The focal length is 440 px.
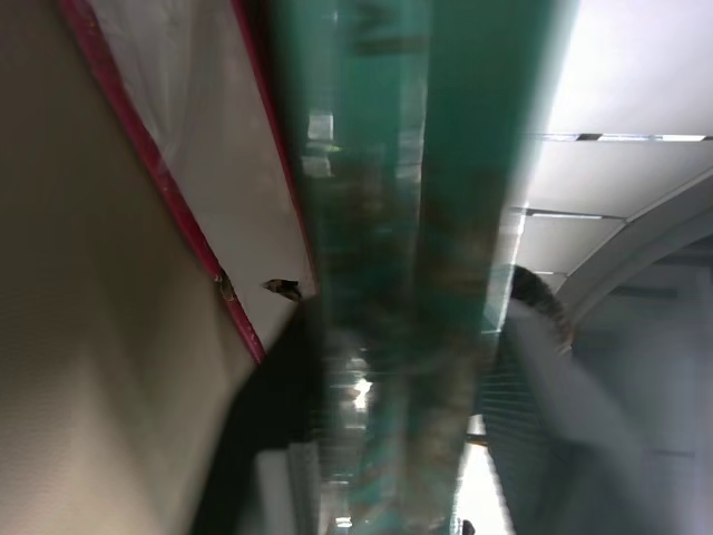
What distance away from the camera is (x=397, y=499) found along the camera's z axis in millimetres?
80

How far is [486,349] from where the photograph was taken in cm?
6.6

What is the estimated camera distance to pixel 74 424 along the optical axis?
0.100 meters

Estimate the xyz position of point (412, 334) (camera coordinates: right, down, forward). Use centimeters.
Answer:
(0.8, 1.0, 6.5)

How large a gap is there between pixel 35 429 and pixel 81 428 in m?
0.013

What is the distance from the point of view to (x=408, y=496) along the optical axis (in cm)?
8.0

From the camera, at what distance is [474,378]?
68 mm

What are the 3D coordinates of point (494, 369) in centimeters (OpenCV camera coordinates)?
(2.1, 1.5, 6.7)

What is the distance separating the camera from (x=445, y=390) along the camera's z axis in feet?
0.226

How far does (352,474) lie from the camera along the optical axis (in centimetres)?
7.8

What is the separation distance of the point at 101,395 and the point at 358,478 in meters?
0.068

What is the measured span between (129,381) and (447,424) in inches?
3.37

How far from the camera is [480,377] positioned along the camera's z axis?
0.068 meters

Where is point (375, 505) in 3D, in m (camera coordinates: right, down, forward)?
(0.003, 0.044, 0.081)

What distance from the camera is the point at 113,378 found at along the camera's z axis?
0.356 ft
